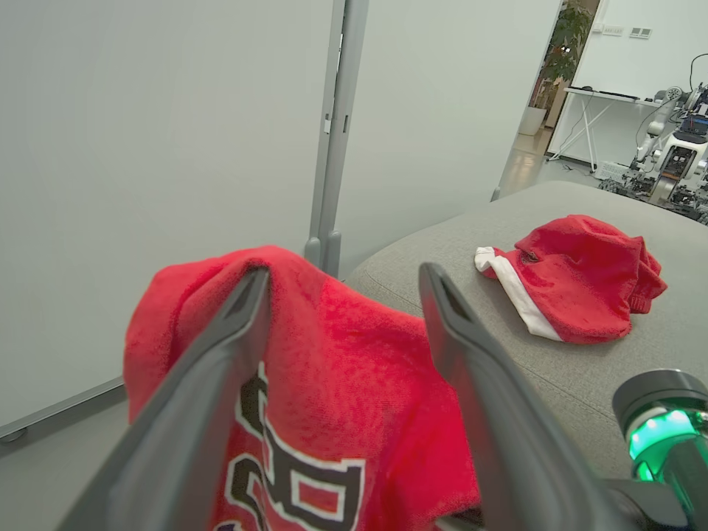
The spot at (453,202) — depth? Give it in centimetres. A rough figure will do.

About 122 centimetres

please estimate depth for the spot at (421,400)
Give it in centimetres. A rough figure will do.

About 14 centimetres

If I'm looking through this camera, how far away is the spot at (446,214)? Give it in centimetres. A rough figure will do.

About 123 centimetres

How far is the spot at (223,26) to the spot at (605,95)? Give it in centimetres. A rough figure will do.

About 369 centimetres

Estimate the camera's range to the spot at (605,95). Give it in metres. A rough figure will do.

About 3.07 metres

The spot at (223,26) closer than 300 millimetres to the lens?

No

